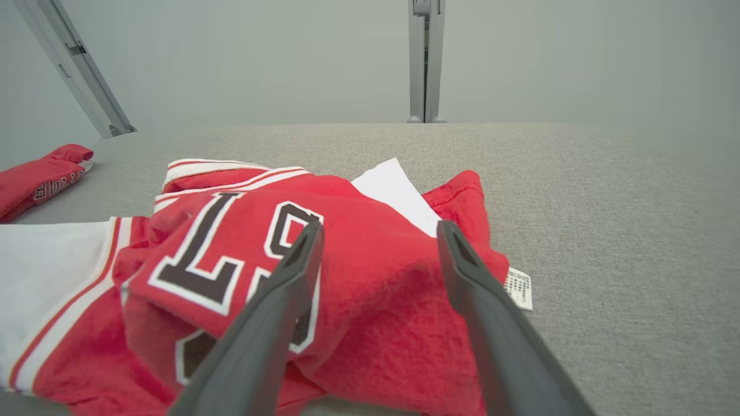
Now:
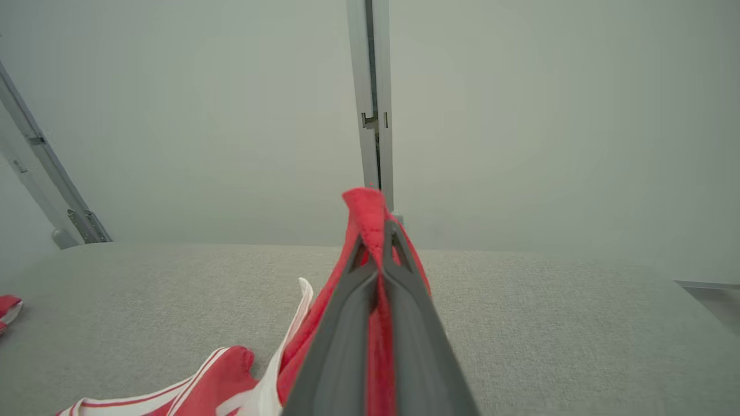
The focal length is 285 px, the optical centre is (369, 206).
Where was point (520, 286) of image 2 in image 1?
[596, 134]
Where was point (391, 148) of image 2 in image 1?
[441, 39]
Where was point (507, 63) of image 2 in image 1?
out of view
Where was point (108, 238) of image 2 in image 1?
hidden
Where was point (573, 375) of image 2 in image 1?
[665, 185]
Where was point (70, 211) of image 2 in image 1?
[113, 124]
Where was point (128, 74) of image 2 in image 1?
out of view
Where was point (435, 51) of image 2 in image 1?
out of view
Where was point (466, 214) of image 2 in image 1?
[514, 116]
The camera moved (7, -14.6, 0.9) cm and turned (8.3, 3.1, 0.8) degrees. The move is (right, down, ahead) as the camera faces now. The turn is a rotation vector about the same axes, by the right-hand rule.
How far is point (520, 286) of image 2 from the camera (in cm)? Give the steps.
Match in image 1: (596, 134)
Lens distortion: small
Corrected for the turn = (596, 134) rotated by (-8.3, -3.1, -0.8) degrees = (566, 176)
Disparity in y = 176 - 286 = -110 px
Pixels from centre = 176 - 206 = -30 px
Depth = (focal length × move down - pixels from centre × move ahead) / disparity = (285 × (-14.6) - (-30) × 0.9) / (-110) = (-4161 - (-27)) / (-110) = -4134 / (-110) = 37.6 cm
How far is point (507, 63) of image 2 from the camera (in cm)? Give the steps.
Match in image 1: out of view, so can't triangulate
Estimated depth ≈ 56.3 cm
